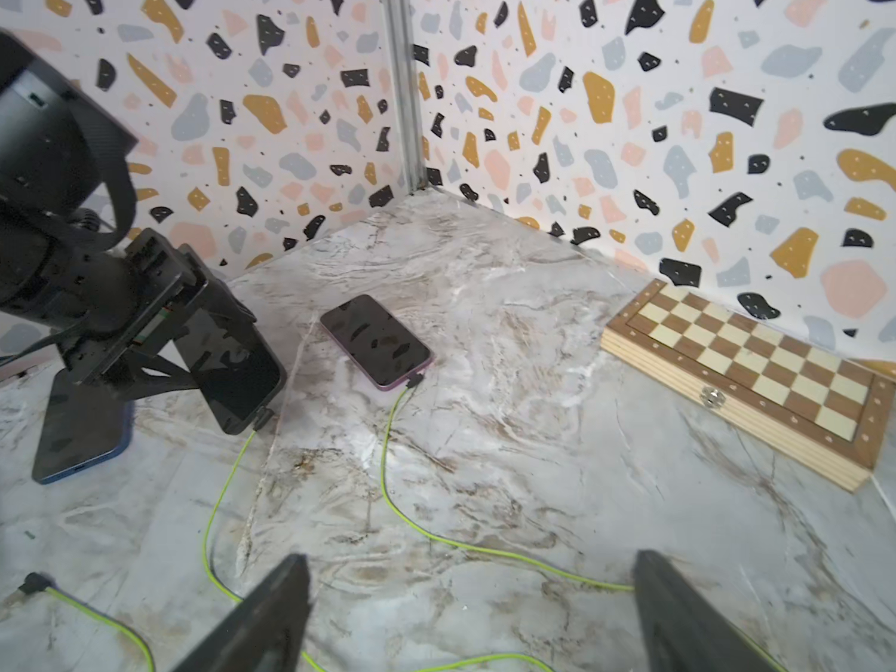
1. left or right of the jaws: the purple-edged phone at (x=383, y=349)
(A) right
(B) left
B
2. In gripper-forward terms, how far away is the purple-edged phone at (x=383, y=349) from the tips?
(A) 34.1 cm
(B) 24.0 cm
A
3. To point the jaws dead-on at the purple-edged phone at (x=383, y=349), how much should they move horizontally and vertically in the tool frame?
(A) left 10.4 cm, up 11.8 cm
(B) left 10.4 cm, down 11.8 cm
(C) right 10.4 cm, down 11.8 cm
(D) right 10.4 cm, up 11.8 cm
B
